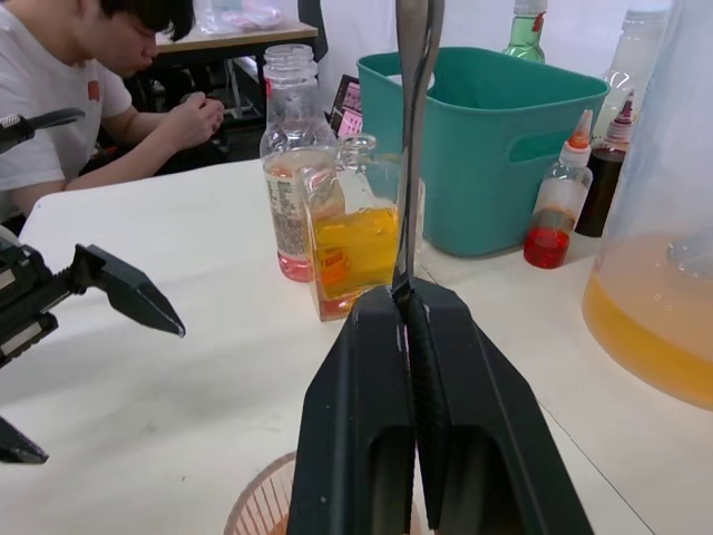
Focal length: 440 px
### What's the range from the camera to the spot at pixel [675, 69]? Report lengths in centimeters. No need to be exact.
It's roughly 26 centimeters from the lens.

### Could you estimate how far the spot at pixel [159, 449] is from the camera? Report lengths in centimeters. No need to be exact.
Somewhere near 27 centimeters.

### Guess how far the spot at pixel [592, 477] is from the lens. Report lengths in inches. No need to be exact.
Roughly 10 inches from the viewpoint.

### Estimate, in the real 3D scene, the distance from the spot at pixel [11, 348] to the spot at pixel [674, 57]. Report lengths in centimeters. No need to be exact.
About 40 centimeters apart.

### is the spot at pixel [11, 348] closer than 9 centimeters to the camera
no

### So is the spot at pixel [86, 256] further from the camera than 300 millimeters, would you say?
no

